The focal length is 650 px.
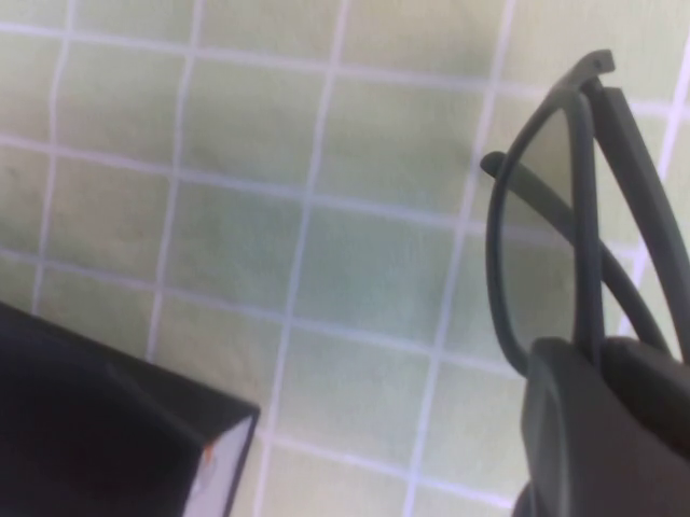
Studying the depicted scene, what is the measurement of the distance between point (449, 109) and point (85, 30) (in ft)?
0.422

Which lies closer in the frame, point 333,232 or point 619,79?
point 619,79

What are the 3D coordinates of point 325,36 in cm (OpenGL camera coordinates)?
(-0.5, 7.2, -20.1)

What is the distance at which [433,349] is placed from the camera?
197 mm

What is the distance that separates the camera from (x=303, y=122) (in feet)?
0.673

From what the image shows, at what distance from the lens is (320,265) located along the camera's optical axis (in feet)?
0.676

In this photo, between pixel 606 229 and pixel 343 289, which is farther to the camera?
pixel 343 289

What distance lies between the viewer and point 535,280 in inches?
7.36

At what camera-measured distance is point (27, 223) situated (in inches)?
9.38

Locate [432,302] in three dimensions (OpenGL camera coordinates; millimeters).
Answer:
(27, -9, -196)

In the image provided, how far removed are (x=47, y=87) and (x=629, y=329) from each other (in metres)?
0.206

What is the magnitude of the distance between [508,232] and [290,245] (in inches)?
2.65

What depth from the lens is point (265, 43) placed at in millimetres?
207

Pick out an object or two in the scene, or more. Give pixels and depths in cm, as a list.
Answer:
- case (119, 430): 18.4 cm

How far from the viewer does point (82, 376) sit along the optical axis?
18.8cm

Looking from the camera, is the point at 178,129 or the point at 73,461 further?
the point at 178,129

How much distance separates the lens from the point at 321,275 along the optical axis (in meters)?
0.206

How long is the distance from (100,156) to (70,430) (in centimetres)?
9.4
